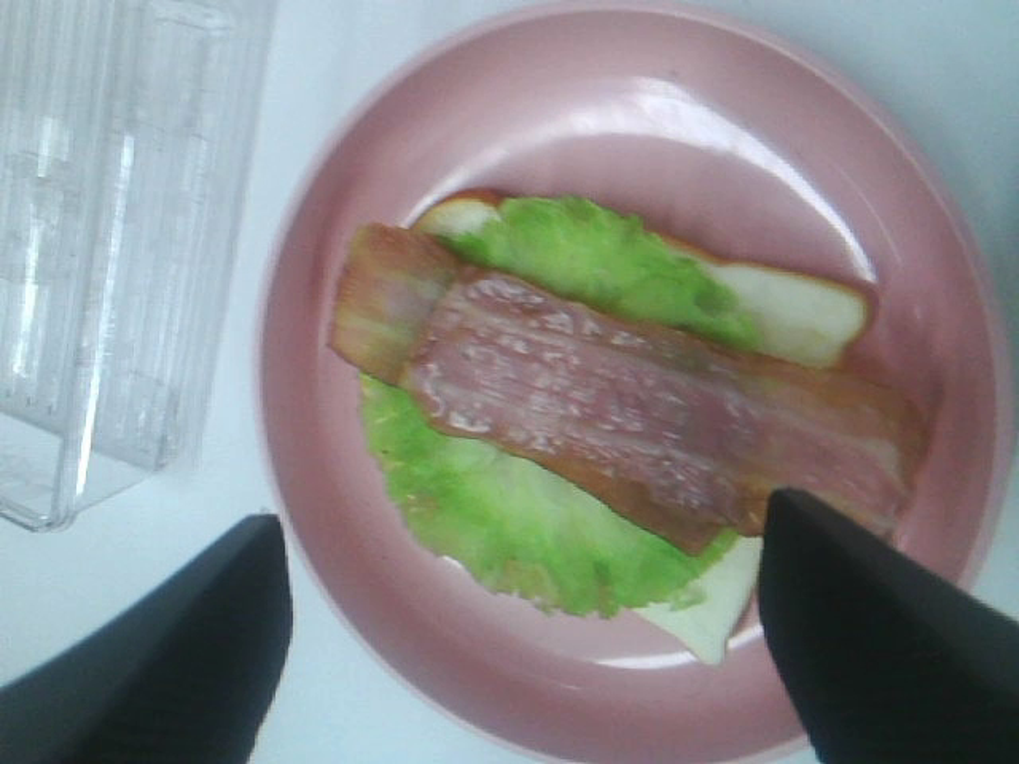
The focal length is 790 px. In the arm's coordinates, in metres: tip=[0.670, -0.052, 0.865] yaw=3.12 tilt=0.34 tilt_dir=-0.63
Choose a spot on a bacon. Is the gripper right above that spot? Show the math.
Bacon: at (680, 428)
Going straight down, the gripper lands at: (599, 413)
Offset right in the picture: about 0.022 m
Offset up in the picture: about -0.002 m
Picture right, in the arm's axes = (cos(yaw), sin(yaw)) = (cos(3.12), sin(3.12)) = (-1.000, 0.022)
Picture up, in the arm's axes = (-sin(yaw), cos(yaw)) = (-0.022, -1.000)
Move = offset right * picture right + offset up * picture up = 0.022 * (-1.000, 0.022) + (-0.002) * (-0.022, -1.000) = (-0.022, 0.002) m
New position = tip + move = (0.670, -0.052) + (-0.022, 0.002) = (0.648, -0.050) m
Distance to move = sqrt((-0.022)^2 + 0.002^2) = 0.022 m
Lined up (within 0.02 m)? 0.022 >= 0.02, so no
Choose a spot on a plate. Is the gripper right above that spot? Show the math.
Plate: at (666, 112)
Going straight down, the gripper lands at: (599, 413)
Offset right in the picture: about 0.011 m
Offset up in the picture: about 0.081 m
Picture right, in the arm's axes = (cos(yaw), sin(yaw)) = (cos(3.12), sin(3.12)) = (-1.000, 0.022)
Picture up, in the arm's axes = (-sin(yaw), cos(yaw)) = (-0.022, -1.000)
Move = offset right * picture right + offset up * picture up = 0.011 * (-1.000, 0.022) + 0.081 * (-0.022, -1.000) = (-0.013, -0.081) m
New position = tip + move = (0.670, -0.052) + (-0.013, -0.081) = (0.657, -0.133) m
Distance to move = sqrt((-0.013)^2 + (-0.081)^2) = 0.082 m
Lined up (within 0.02 m)? 0.082 >= 0.02, so no
